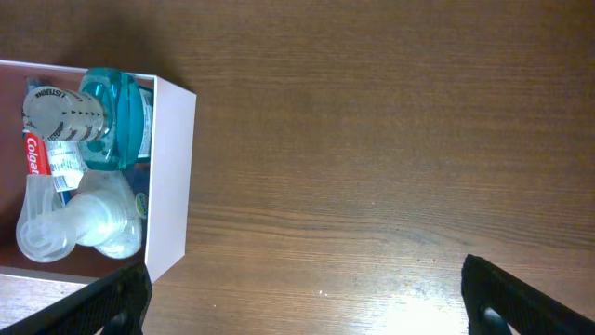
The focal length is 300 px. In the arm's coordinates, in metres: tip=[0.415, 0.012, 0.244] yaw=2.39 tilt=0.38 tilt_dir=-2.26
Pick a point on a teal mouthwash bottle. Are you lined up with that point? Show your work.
Teal mouthwash bottle: pixel (99, 116)
Going straight down, the gripper lands at: (301, 186)
Error right in the image ≈ -0.137 m
Error up in the image ≈ 0.063 m
Image right, in the arm's axes = (cos(yaw), sin(yaw)) = (cos(2.39), sin(2.39)) = (-0.731, 0.683)
Image up, in the arm's axes = (-sin(yaw), cos(yaw)) = (-0.683, -0.731)
Move = error right × image right + error up × image up = -0.137 × (-0.731, 0.683) + 0.063 × (-0.683, -0.731) = (0.057, -0.140) m
Goal = tip + move = (0.415, 0.012) + (0.057, -0.140) = (0.472, -0.128) m
Distance to move = √(0.057² + (-0.140)²) = 0.151 m
Lined up (within 0.02 m)? 0.151 ≥ 0.02, so no
